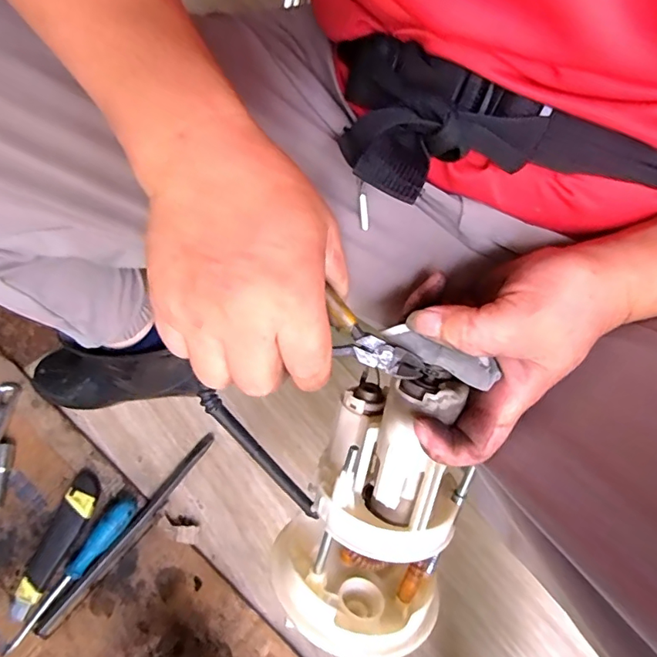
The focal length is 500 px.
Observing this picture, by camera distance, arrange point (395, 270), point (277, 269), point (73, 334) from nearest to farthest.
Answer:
point (277, 269) → point (395, 270) → point (73, 334)

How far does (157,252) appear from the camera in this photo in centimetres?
22.9

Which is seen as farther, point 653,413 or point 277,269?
point 653,413

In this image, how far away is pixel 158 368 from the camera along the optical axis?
61.0cm

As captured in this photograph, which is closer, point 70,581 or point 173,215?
point 173,215

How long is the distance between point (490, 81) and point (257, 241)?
0.476 ft

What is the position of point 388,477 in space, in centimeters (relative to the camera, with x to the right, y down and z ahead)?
(3.4, 8.5, 28.2)

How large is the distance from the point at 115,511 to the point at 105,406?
0.468 ft

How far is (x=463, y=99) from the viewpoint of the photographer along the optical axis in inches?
10.12

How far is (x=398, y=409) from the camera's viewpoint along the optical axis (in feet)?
0.87

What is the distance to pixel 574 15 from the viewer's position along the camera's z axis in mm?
192

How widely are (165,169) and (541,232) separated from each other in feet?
0.66

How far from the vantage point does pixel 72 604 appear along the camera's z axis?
56.1 centimetres

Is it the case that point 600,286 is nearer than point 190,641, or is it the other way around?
point 600,286

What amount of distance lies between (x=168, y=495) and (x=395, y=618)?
376 millimetres

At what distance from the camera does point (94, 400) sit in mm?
652

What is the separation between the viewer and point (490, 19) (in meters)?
0.21

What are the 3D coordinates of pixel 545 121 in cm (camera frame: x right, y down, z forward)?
(10.8, -10.3, 24.9)

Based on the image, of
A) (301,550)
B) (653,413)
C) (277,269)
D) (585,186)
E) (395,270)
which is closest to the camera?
(277,269)

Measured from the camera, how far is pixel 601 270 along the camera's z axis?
23.7cm

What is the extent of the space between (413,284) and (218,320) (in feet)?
0.47

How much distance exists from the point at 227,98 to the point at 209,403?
15.1 centimetres

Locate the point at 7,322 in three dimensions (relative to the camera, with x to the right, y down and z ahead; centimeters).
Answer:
(-48.0, -0.8, 74.9)
